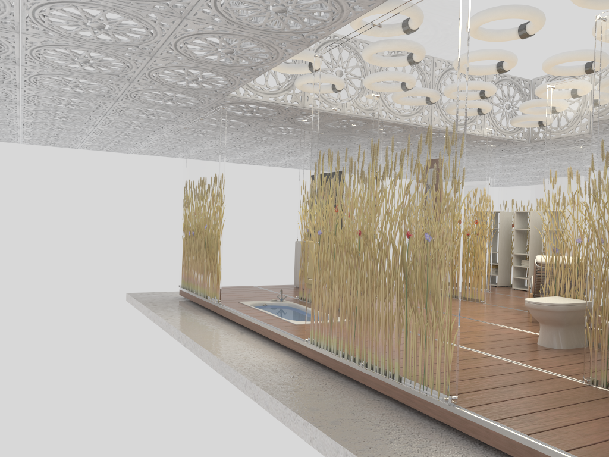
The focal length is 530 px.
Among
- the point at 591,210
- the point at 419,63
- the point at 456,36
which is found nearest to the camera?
the point at 456,36

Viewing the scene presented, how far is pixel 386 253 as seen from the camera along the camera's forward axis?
373cm

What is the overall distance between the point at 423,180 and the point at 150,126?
24.3 ft

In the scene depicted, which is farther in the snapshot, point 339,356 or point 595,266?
point 339,356

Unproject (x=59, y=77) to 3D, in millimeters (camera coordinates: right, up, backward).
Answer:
(-3012, 1863, -6492)

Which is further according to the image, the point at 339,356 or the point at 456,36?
the point at 339,356

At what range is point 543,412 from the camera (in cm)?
312

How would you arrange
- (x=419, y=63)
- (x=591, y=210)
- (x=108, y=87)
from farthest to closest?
(x=108, y=87) > (x=591, y=210) > (x=419, y=63)

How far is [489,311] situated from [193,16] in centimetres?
517

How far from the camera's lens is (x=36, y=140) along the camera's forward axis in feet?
38.7

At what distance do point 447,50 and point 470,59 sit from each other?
3.05m

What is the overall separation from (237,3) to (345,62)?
3.22 metres

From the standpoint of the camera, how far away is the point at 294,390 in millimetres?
3918

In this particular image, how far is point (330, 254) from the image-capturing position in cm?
440

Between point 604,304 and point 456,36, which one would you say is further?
point 604,304

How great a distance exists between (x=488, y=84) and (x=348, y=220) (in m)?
4.15

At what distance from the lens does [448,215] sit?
126 inches

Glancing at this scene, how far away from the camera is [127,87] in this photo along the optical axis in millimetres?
6929

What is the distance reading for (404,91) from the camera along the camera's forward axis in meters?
3.60

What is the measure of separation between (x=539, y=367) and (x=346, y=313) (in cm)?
158

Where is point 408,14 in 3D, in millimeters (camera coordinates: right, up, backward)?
(707, 1456, -3591)

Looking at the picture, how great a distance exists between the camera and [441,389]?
10.5 ft

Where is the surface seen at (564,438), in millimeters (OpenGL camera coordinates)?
(1344, -1083, -2724)
